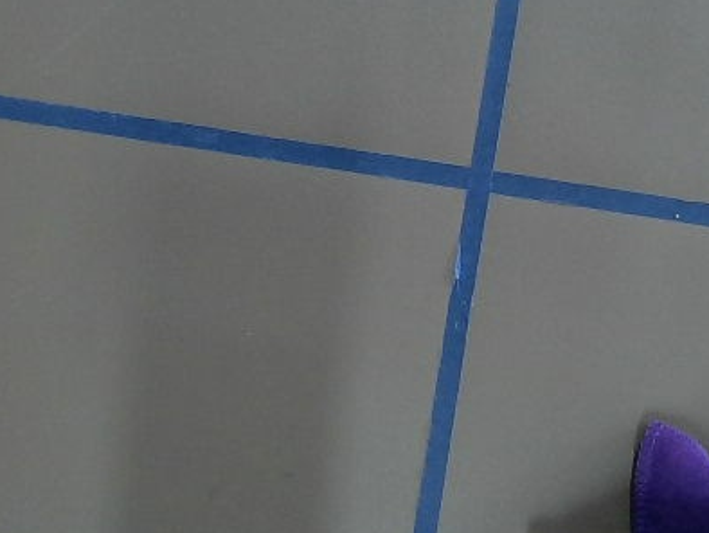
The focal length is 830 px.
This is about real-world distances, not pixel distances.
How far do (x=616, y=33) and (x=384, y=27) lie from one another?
0.102 m

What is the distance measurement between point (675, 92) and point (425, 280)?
137 mm

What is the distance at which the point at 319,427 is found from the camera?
1.199 feet

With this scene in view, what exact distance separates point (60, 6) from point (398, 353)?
0.211 meters

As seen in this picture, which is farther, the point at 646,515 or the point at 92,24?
the point at 92,24

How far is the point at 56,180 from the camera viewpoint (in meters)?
0.374

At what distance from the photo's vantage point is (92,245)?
373 mm

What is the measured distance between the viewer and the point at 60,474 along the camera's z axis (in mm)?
376

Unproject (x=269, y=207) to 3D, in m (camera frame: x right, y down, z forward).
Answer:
(-0.037, -0.025, 0.366)

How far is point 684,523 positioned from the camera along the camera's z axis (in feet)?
1.104

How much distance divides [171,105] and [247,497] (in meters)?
0.173

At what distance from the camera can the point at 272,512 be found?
1.207 feet

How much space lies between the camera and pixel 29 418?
0.377 m

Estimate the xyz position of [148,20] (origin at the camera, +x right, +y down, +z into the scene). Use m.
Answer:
(-0.089, -0.107, 0.370)

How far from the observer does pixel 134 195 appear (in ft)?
1.219

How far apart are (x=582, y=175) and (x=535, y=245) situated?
0.037 meters

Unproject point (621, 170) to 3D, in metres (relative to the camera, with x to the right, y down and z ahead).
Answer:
(0.116, -0.042, 0.351)

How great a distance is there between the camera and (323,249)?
364 millimetres

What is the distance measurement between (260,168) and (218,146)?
2.0 cm

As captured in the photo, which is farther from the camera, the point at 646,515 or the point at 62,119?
the point at 62,119

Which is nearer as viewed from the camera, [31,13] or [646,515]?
[646,515]
